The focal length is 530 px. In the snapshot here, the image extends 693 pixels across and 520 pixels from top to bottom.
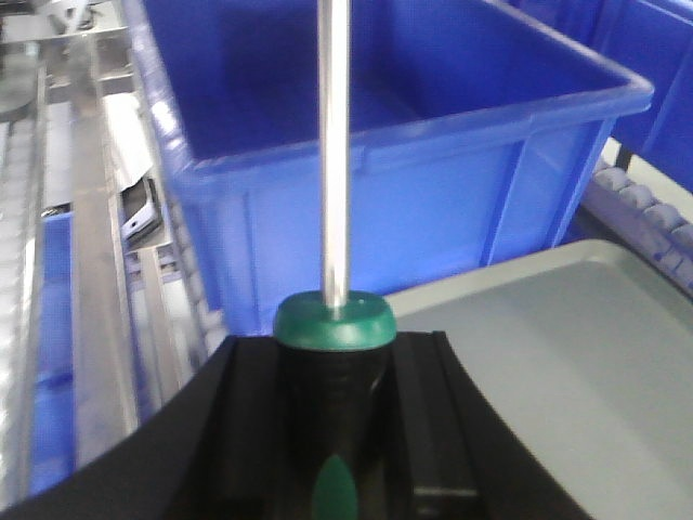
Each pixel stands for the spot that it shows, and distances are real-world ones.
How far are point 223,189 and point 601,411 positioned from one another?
0.301 m

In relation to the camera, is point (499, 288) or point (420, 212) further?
point (499, 288)

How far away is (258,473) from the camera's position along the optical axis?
7.8 cm

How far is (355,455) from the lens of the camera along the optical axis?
0.323ft

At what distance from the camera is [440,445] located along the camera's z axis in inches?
3.17

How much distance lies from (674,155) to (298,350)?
24.37 inches

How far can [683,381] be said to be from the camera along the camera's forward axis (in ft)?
1.291

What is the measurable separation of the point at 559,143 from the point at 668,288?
16.0 cm

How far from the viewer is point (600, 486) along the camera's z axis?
339 mm

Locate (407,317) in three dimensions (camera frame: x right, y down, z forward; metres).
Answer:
(0.061, 0.068, 0.443)

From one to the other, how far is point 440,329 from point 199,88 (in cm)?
49.5

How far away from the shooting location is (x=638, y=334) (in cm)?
42.7

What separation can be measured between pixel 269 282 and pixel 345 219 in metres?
0.299

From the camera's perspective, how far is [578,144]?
0.424 metres

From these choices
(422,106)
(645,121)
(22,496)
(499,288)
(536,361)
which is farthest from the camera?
(422,106)

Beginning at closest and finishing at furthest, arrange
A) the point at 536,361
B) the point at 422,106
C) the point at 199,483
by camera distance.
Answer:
the point at 199,483 → the point at 536,361 → the point at 422,106

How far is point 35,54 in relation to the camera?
85.7 centimetres

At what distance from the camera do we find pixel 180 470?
69mm

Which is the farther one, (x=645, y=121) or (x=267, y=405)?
(x=645, y=121)

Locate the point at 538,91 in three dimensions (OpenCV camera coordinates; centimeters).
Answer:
(18.8, -13.3, 49.5)

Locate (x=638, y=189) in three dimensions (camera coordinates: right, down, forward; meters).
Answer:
(0.337, -0.052, 0.596)

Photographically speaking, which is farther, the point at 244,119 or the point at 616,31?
the point at 244,119

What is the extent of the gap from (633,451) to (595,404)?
37 mm
